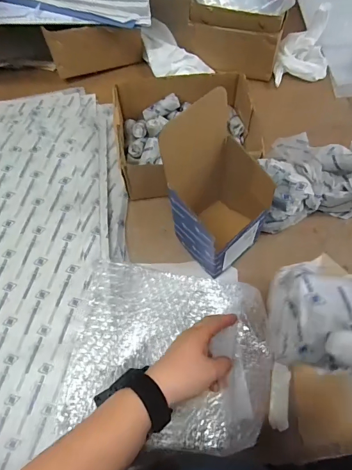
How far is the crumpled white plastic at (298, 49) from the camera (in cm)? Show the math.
Edge pixels: (321, 4), (317, 81)
Real span ≈ 13.1 cm
Span in pixels = sqrt((321 - 317)^2 + (81 - 4)^2) = 77 px
Focal length ≈ 360 px
Depth = focal length * real span / span in pixels = 360 * 13.1 / 77 = 61.2 cm
